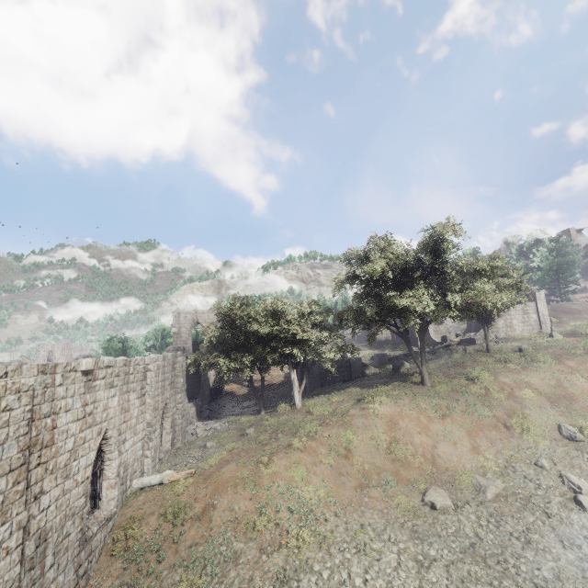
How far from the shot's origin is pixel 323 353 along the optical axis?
76.2 feet

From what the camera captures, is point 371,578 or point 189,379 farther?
point 189,379

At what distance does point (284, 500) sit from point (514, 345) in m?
29.0

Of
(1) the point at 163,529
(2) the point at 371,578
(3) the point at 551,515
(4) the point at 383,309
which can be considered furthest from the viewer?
(4) the point at 383,309

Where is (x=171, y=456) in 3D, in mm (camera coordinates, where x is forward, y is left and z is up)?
(18172, 7581, -10023)

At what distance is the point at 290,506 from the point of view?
1204cm

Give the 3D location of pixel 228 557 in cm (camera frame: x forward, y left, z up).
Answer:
(1034, 231, -925)

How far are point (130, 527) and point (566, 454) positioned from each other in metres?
21.4

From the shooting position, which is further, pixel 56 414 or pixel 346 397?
pixel 346 397

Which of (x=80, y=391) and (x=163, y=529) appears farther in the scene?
(x=163, y=529)

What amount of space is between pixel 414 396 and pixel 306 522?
1110 centimetres

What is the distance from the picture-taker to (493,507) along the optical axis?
12938mm

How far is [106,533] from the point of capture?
11102mm

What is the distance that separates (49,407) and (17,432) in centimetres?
152

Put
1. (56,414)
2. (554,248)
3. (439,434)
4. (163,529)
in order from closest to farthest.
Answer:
(56,414)
(163,529)
(439,434)
(554,248)

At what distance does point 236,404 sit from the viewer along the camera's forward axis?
30.8 meters

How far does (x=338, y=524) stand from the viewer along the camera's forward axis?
1170cm

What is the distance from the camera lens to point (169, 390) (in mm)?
19625

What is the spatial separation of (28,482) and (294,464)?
32.6ft

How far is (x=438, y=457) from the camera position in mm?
15766

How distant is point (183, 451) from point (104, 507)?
23.8 feet

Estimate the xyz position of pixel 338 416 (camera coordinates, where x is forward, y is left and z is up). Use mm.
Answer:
(17891, -2712, -7464)

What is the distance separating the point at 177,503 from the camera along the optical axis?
12.1 metres
